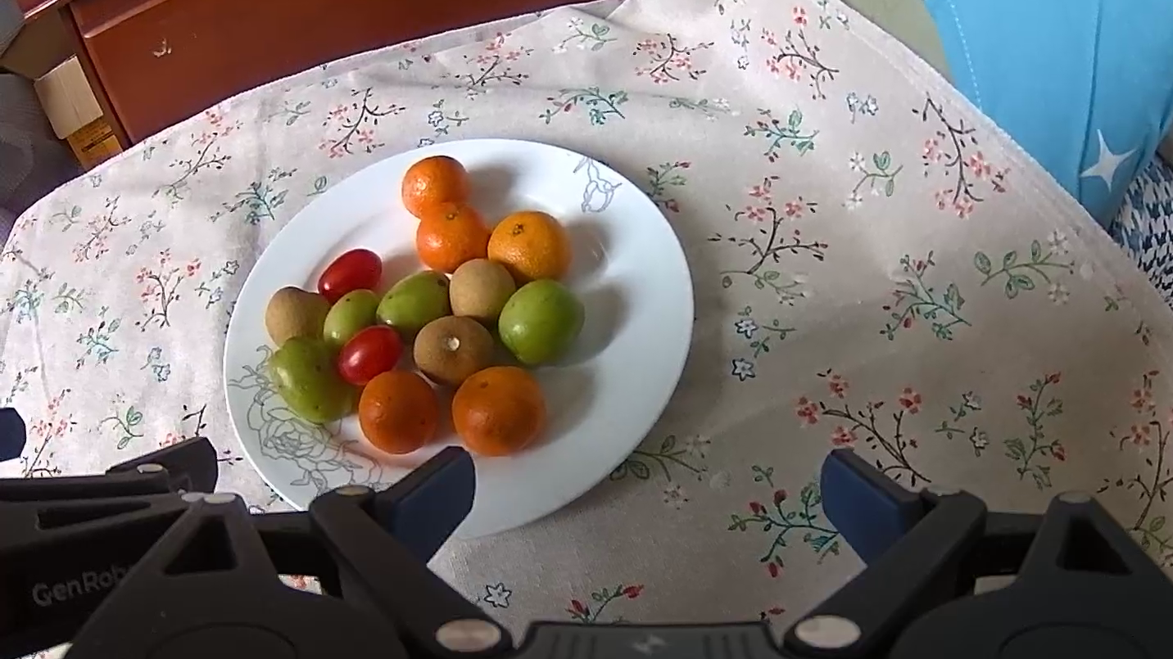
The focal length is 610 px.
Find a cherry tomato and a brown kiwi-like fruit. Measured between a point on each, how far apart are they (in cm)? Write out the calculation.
Cherry tomato: pixel (375, 348), depth ≈ 20.7 cm
Brown kiwi-like fruit: pixel (452, 348), depth ≈ 21.0 cm
Gap in the image plane ≈ 3.0 cm
Depth gap = 21.0 - 20.7 = 0.3 cm
Straight-line distance = sqrt(gap in the image plane^2 + depth gap^2) = sqrt(3.0^2 + 0.3^2) = 3.0 cm
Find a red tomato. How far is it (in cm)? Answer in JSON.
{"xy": [357, 270], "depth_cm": 24.1}
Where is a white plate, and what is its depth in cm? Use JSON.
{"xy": [607, 396], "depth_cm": 22.4}
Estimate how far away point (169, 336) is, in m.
0.239
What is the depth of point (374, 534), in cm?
7.5
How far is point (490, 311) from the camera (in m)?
0.227
